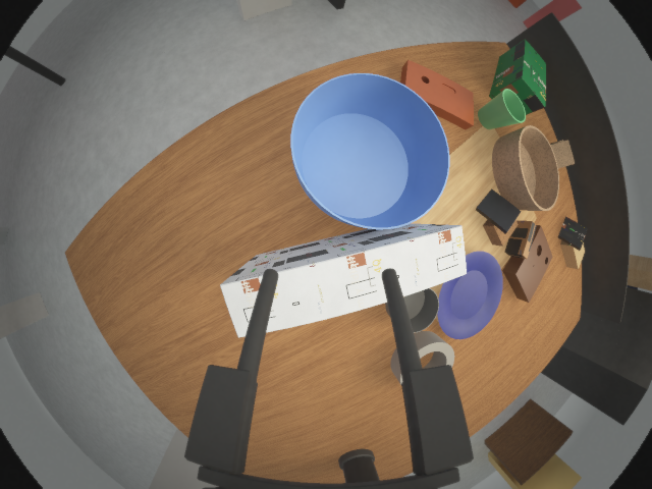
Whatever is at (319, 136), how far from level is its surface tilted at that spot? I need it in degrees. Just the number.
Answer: 0
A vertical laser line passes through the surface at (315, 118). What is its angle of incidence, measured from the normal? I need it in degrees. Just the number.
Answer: 78
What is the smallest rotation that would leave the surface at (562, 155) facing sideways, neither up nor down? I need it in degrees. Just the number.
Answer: 49
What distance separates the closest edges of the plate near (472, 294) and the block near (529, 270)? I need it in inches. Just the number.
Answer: 0.7
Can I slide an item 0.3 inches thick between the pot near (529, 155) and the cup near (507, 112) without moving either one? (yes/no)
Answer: yes
